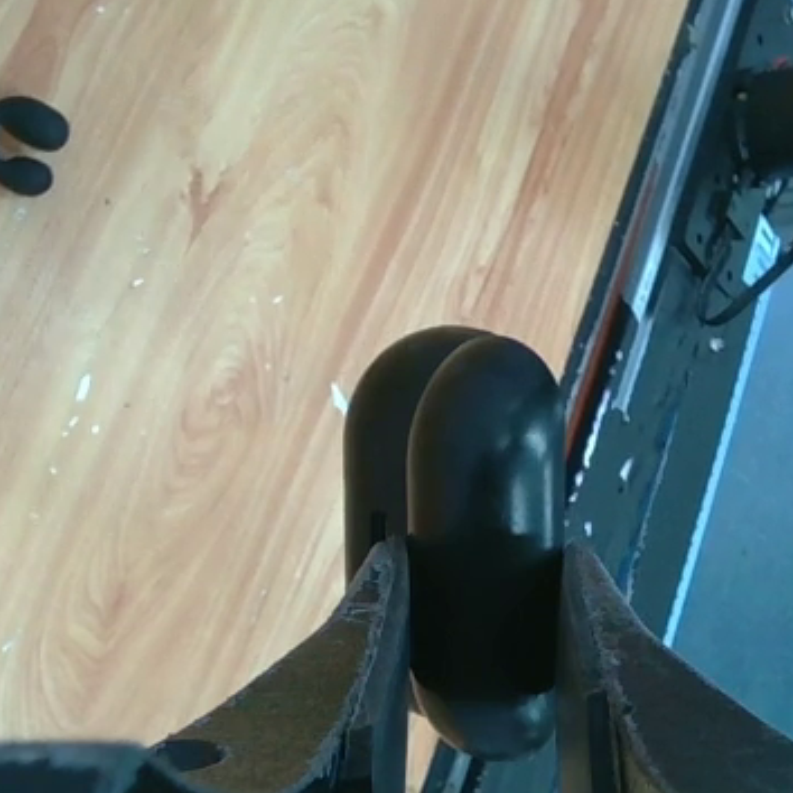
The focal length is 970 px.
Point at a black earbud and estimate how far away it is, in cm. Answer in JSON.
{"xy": [16, 117], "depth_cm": 27.0}
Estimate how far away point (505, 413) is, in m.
0.134
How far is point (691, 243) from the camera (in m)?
0.545
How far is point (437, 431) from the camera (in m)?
0.135
